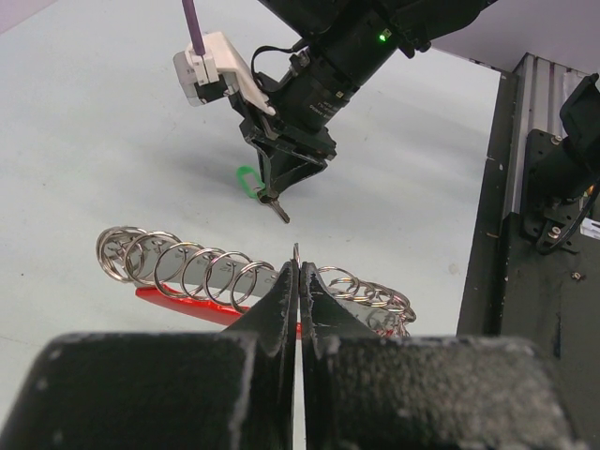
Which has the lower depth value, the point at x=496, y=228 or the point at x=212, y=373? -> The point at x=212, y=373.
i need the depth for the point at x=239, y=137
I need it in m. -> 0.469 metres.
Compared with the point at x=70, y=99, is the point at x=195, y=55 farther from the camera? -> No.
Which has the larger distance to the camera, the point at x=583, y=130 or the point at x=151, y=248? -> The point at x=583, y=130.
